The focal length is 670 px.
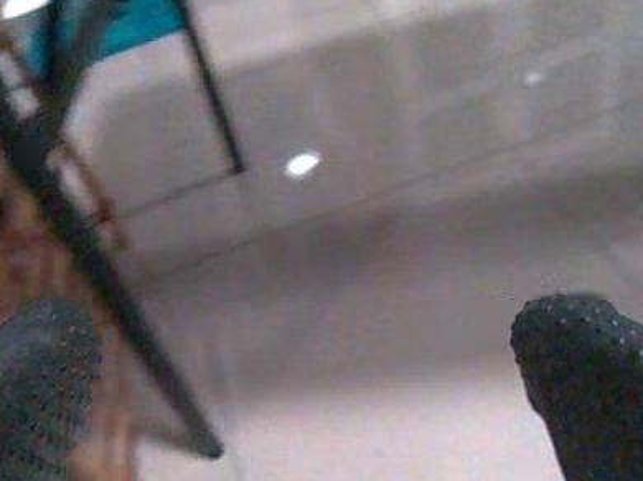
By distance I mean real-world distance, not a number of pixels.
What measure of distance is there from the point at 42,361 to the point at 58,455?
1.2cm

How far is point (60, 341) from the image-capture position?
8.4cm

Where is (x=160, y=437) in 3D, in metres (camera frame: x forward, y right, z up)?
(0.836, -0.207, -0.255)

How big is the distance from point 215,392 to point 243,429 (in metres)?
0.07

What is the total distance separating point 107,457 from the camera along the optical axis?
77.2cm

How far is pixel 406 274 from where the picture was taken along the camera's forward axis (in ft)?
3.14

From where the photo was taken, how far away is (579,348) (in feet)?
0.29

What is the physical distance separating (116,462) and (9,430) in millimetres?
776

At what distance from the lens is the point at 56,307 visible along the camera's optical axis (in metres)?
0.09

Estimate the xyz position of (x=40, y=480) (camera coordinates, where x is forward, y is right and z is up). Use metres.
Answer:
(0.072, -0.032, -0.027)

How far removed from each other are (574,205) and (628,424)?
0.97 metres

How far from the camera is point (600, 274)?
2.924 ft

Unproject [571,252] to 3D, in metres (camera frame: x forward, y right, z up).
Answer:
(0.925, 0.329, -0.018)

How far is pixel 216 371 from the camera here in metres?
0.90

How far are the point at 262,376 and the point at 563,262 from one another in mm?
424

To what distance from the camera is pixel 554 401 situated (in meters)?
0.09

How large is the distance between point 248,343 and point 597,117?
665 mm

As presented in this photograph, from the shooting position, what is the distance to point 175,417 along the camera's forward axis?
2.804 feet
